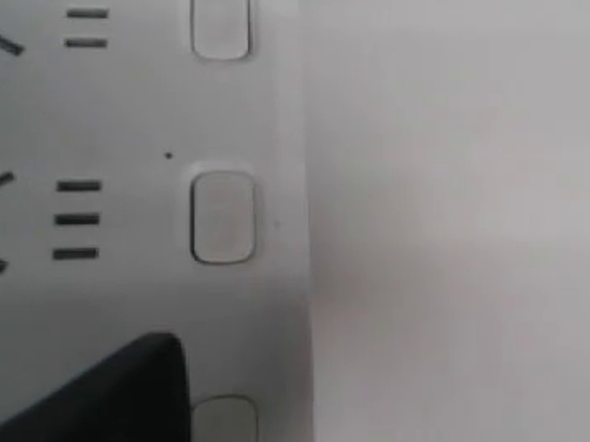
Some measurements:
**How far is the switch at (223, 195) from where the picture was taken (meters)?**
The camera is 0.155 meters from the switch at (223, 195).

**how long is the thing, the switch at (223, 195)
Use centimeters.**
Somewhere around 1.8 centimeters.

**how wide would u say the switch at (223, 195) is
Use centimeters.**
Around 1.1 centimeters, I'd say.

